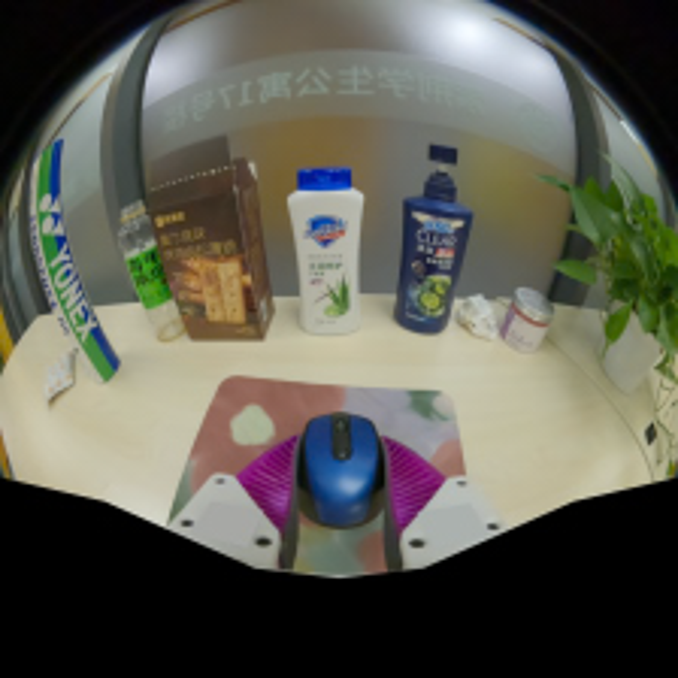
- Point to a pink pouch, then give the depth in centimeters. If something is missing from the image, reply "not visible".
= not visible
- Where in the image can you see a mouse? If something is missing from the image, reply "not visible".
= (340, 467)
